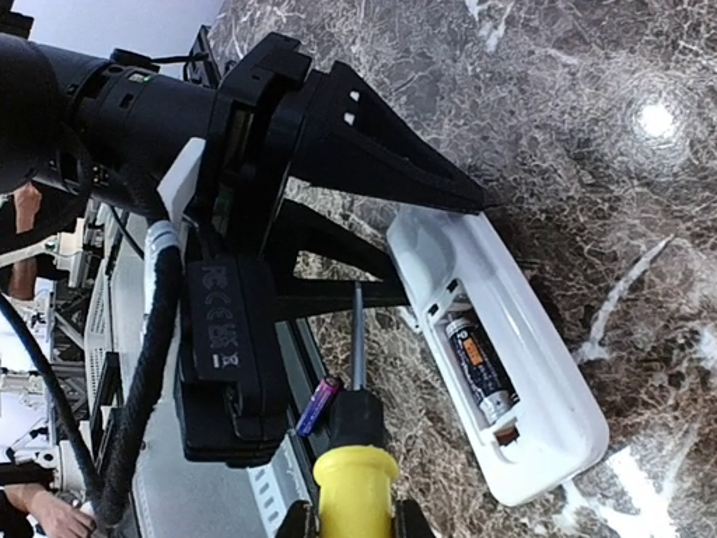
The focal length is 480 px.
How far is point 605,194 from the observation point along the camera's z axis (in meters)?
0.156

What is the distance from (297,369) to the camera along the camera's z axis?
297mm

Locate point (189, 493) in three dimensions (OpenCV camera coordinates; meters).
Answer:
(-0.169, 0.225, 0.425)

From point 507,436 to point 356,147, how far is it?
0.338 ft

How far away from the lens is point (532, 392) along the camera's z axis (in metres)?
0.138

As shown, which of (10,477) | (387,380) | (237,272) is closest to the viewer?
(237,272)

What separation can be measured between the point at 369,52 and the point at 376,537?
274mm

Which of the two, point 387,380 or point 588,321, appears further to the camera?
point 387,380

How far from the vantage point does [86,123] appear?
0.146 m

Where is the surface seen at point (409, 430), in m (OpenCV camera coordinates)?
(0.024, 0.076, 0.217)

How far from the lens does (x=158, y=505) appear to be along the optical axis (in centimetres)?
51.0

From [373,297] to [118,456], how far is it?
0.126 meters

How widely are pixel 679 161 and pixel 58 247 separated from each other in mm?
1424

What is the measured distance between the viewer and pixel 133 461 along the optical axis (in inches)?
3.73

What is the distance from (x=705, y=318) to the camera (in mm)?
123

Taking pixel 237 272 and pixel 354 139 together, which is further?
pixel 354 139

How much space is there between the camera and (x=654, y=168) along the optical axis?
0.141 m

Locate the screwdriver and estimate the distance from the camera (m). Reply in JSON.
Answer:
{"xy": [352, 527], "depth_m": 0.079}
